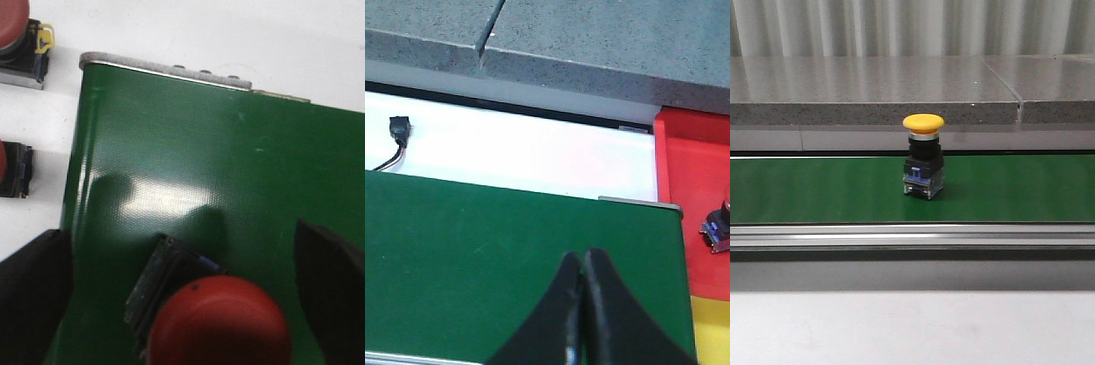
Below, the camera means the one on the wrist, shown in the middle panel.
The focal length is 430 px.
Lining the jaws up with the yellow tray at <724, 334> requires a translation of 0.123 m right and 0.205 m down.
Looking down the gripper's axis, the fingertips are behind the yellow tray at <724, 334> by 0.213 m.
